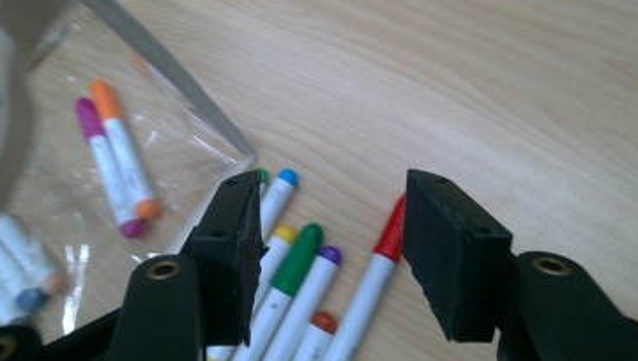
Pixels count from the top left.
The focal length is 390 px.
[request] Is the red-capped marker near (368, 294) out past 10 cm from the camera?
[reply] yes
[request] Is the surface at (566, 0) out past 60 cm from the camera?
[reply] no
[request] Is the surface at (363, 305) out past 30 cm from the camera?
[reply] no
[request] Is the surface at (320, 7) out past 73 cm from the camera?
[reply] no
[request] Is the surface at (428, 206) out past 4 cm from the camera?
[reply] yes
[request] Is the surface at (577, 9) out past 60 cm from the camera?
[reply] no
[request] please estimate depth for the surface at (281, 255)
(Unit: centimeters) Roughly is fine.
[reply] 25
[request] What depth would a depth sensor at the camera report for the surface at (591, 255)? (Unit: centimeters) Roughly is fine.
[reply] 24
